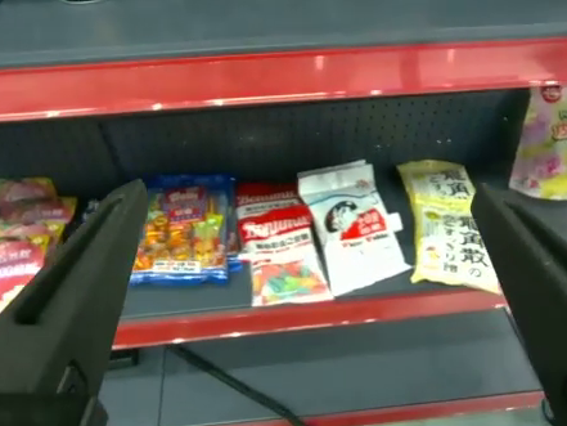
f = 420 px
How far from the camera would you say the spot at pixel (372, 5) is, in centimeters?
about 41.2 centimeters
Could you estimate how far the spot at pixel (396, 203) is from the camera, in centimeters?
about 79.6 centimeters
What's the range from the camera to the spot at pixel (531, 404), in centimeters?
about 97.8 centimeters
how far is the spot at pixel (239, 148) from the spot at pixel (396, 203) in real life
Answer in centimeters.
about 31.3 centimeters
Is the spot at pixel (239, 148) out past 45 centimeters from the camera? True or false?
true
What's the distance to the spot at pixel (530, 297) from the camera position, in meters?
about 0.097 meters
